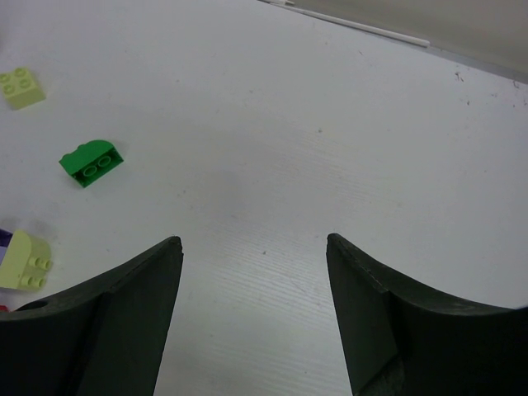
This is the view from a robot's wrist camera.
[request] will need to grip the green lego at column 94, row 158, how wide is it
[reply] 4.6 cm
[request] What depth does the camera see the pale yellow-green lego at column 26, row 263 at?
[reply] 26.4 cm
